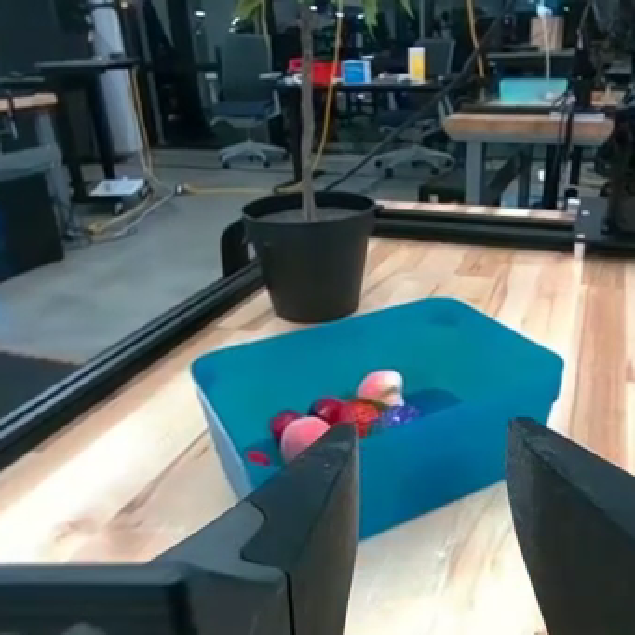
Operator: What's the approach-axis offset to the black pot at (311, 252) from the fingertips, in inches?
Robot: The along-axis distance from the fingertips to the black pot at (311, 252) works out to 16.3 inches.
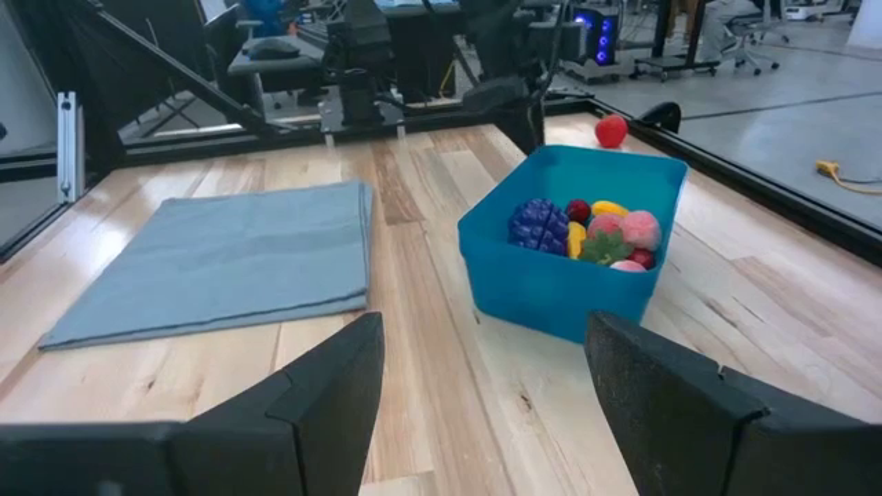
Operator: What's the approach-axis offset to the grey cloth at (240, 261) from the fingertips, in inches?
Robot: The along-axis distance from the fingertips to the grey cloth at (240, 261) works out to 10.6 inches.
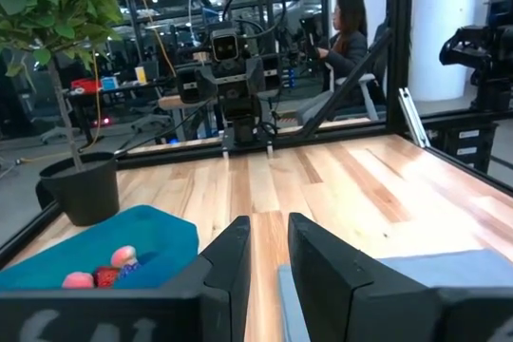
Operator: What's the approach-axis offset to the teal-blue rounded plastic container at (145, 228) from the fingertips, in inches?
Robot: The along-axis distance from the fingertips to the teal-blue rounded plastic container at (145, 228) works out to 10.8 inches.
